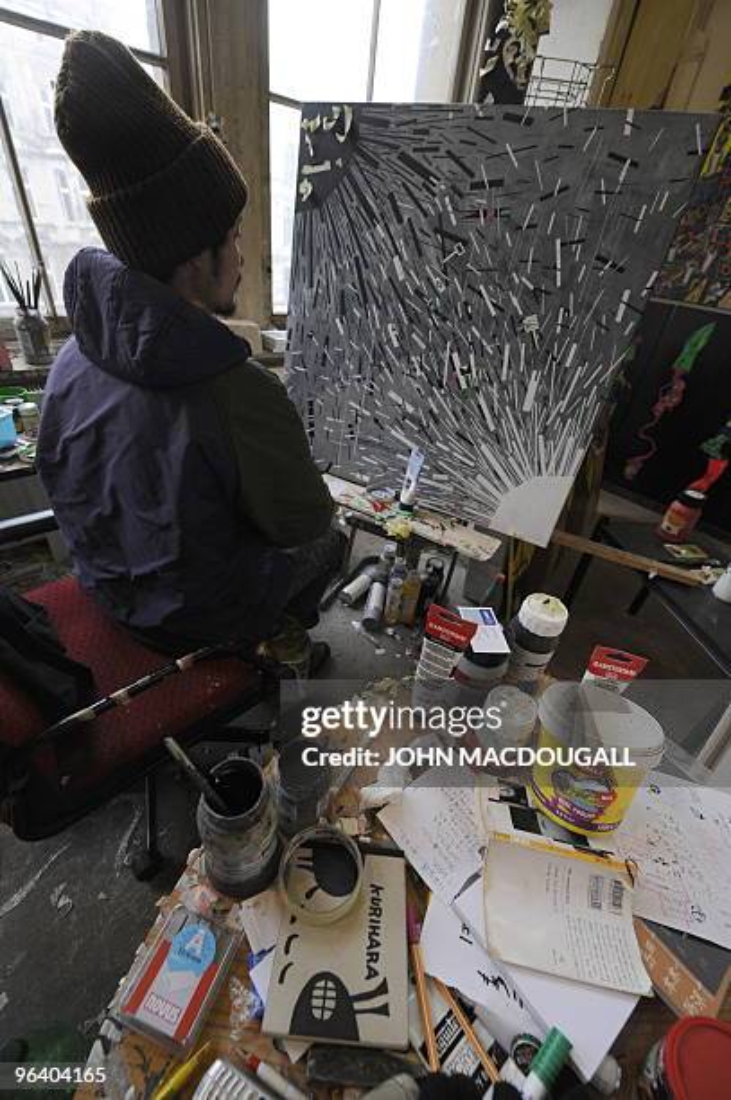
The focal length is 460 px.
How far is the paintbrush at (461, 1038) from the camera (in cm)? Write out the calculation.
Edge pixels: (432, 979), (496, 1081)
Real size across the line of sight ≈ 12.0 cm
Size in pixels = √((496 - 432)² + (1081 - 979)²) = 120 px
Distance = focal length · real size / size in pixels = 460 · 12.0 / 120 = 46.0 cm
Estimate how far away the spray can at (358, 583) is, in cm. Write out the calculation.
Edge pixels: (340, 601), (377, 564)
Real size across the line of sight ≈ 20.5 cm
Size in pixels = √((377 - 340)² + (601 - 564)²) = 52 px
Distance = focal length · real size / size in pixels = 460 · 20.5 / 52 = 181.3 cm
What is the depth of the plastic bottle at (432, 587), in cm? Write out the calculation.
Edge pixels: (434, 556), (422, 619)
Real size across the line of sight ≈ 23.4 cm
Size in pixels = √((434 - 422)² + (619 - 556)²) = 64 px
Distance = focal length · real size / size in pixels = 460 · 23.4 / 64 = 168.2 cm
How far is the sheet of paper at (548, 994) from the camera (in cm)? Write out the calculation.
Edge pixels: (454, 904), (621, 1033)
Real size across the line of sight ≈ 21.8 cm
Size in pixels = √((621 - 454)² + (1033 - 904)²) = 211 px
Distance = focal length · real size / size in pixels = 460 · 21.8 / 211 = 47.5 cm
